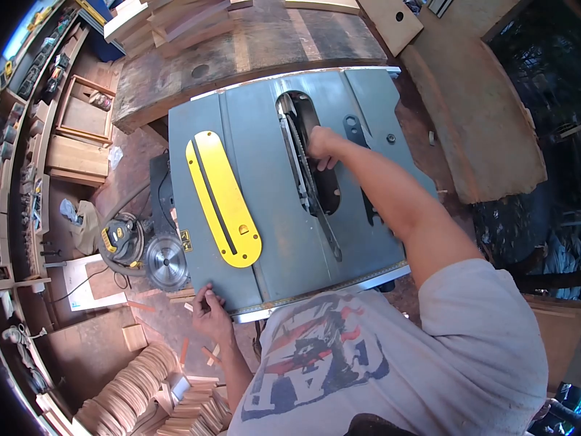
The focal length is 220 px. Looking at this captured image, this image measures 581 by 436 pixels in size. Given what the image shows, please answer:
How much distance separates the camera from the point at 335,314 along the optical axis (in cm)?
32.8

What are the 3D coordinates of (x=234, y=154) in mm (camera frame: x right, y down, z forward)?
(-137, -152, 511)

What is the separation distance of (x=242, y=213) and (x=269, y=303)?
0.21m

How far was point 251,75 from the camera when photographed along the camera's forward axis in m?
0.57

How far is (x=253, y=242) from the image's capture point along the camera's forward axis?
469 mm

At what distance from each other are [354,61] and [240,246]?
66.3 centimetres

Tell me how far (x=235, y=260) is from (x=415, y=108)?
1778 millimetres

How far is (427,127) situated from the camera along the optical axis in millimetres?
1451

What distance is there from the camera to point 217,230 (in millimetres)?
468

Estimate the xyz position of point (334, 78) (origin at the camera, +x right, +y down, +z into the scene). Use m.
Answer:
(0.118, -0.399, 0.540)

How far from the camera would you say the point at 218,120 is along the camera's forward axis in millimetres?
518

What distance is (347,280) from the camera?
50.5 cm

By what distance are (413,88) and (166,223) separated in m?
2.03

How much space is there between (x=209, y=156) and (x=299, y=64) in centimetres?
39.7

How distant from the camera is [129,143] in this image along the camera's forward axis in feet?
4.39

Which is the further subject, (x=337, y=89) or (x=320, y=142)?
(x=337, y=89)

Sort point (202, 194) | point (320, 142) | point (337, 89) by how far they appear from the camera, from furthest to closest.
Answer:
point (337, 89) > point (202, 194) > point (320, 142)

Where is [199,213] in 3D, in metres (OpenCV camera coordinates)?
(-0.205, -0.010, 0.475)

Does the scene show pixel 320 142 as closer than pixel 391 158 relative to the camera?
Yes

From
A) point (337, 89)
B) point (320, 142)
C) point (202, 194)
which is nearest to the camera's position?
point (320, 142)

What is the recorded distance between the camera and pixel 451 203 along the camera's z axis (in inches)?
55.74

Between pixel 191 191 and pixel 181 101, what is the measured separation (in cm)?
33.5

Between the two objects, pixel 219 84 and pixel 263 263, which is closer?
pixel 263 263
